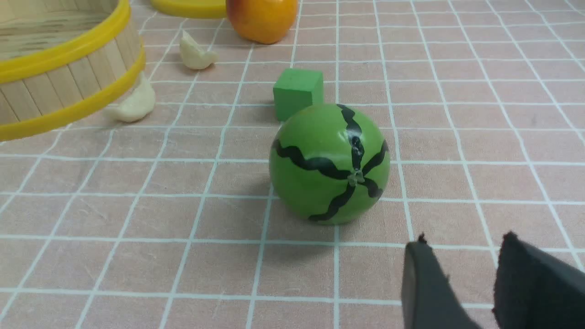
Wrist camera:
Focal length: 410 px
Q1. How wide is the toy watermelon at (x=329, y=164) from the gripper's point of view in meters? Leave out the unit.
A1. 0.074

